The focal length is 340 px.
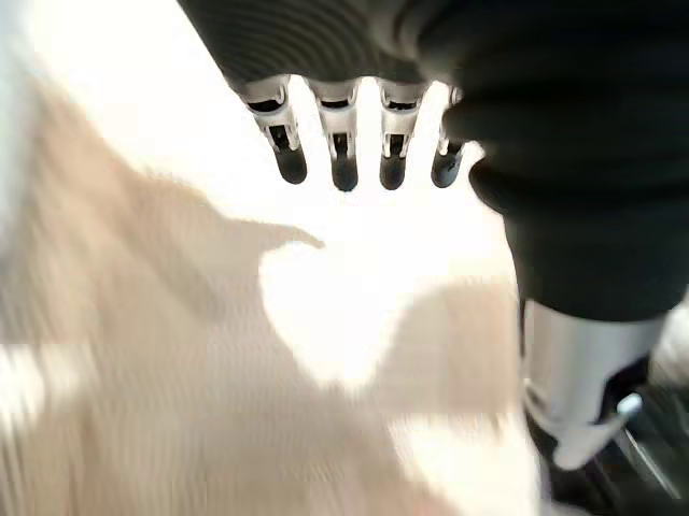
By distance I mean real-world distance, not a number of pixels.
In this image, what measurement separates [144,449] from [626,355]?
226mm

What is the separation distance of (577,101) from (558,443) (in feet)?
0.272

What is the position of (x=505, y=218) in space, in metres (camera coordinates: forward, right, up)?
(0.066, 0.030, 0.011)

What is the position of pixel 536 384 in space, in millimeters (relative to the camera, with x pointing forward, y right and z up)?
(83, 45, -26)

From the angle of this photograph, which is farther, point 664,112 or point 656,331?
point 656,331

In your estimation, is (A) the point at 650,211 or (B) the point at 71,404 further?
(B) the point at 71,404

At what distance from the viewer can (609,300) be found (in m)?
0.062

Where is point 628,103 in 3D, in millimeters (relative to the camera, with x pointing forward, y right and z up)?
(45, 37, 23)

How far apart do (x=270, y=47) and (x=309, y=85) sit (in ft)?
0.053

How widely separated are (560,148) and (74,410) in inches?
9.43

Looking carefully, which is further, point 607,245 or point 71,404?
point 71,404

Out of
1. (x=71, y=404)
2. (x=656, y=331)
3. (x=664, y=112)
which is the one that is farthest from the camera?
(x=71, y=404)

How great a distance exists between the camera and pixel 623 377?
7.1 cm

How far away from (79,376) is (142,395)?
3.3cm

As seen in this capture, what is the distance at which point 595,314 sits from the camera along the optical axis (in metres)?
0.065

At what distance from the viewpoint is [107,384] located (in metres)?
0.191

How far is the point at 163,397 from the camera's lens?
200 mm

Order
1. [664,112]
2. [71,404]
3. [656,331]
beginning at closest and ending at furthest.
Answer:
[664,112] → [656,331] → [71,404]

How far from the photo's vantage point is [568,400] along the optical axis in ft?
0.261

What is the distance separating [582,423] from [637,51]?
77 millimetres

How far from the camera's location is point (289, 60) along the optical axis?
0.072 meters

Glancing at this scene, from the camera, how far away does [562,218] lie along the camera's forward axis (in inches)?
2.26

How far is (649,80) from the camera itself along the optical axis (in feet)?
0.140
